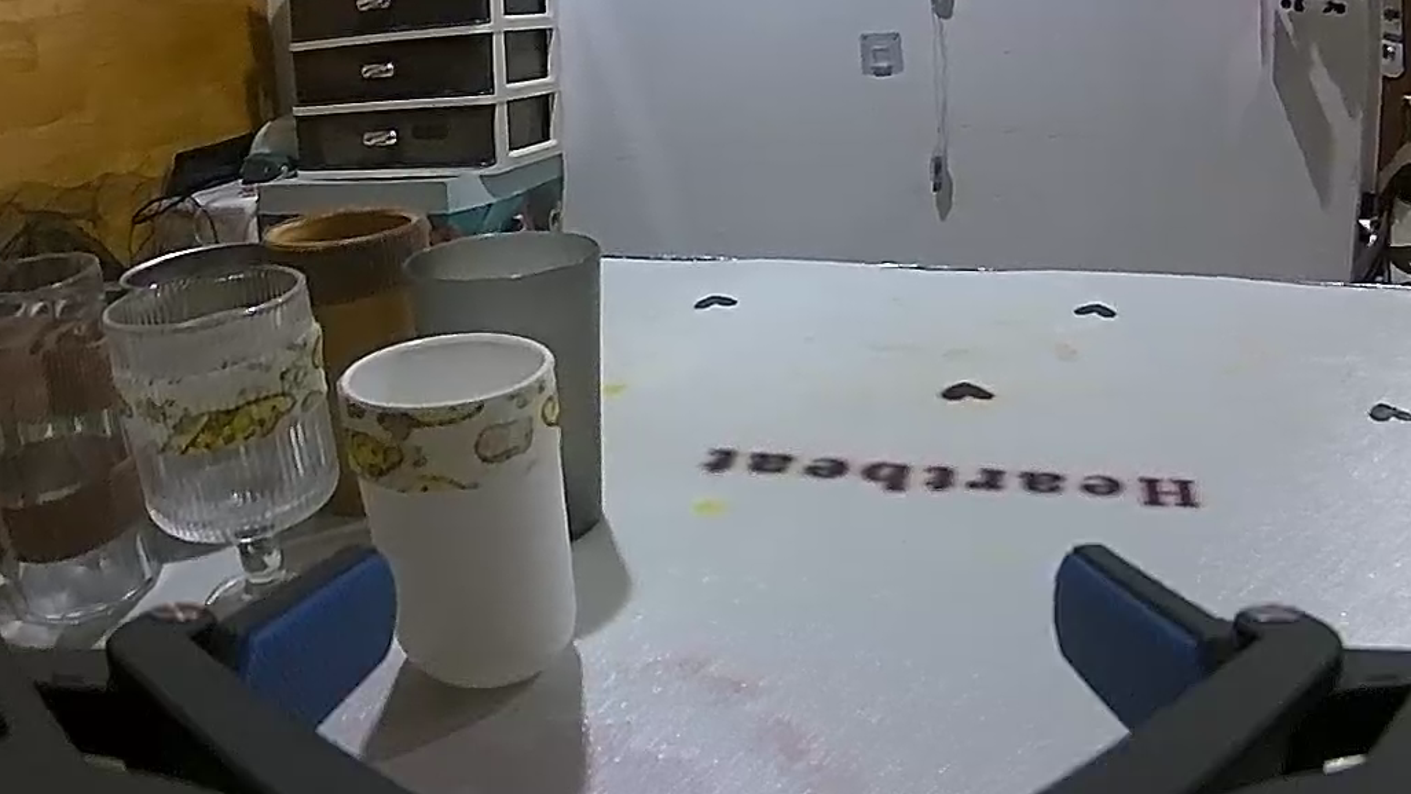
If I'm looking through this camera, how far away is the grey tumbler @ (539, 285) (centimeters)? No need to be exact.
35 cm.
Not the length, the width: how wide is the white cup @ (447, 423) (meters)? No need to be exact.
0.06 m.
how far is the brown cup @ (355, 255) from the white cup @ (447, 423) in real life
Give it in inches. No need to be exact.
6 in.
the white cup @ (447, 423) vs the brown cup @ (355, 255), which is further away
The brown cup.
